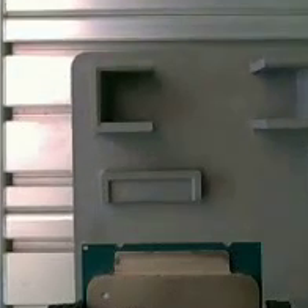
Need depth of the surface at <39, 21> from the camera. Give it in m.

0.376 m

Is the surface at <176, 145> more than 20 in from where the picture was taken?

no

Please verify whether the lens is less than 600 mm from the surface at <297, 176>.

yes

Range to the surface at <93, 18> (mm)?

376 mm

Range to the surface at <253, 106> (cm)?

37.5 cm

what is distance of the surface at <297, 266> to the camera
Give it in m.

0.383 m

